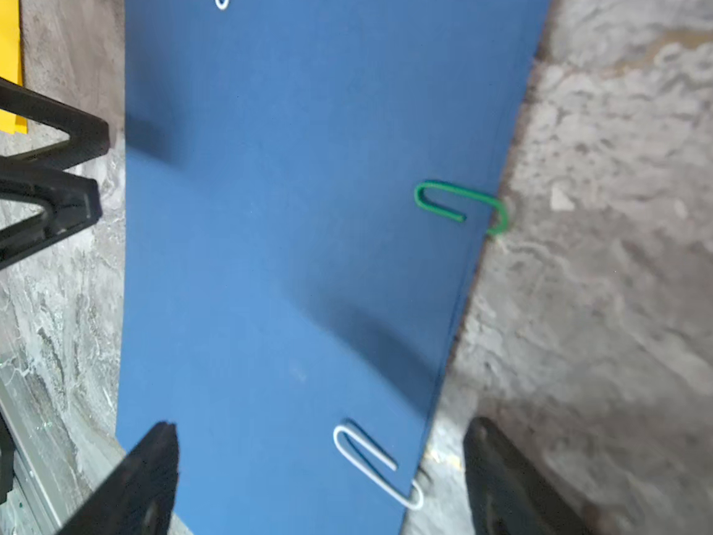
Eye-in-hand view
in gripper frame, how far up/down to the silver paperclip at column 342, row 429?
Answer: down by 2.1 centimeters
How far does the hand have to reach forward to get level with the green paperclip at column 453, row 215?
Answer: 2.2 centimeters
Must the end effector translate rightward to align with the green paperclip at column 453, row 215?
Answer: yes
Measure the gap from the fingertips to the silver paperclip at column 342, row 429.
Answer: 2.9 centimeters
